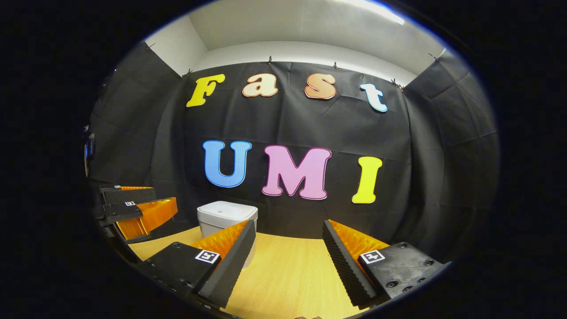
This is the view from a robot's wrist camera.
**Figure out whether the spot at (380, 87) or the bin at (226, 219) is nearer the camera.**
bin at (226, 219)

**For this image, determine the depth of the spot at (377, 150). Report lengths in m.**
0.761

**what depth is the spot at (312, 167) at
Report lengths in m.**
0.750

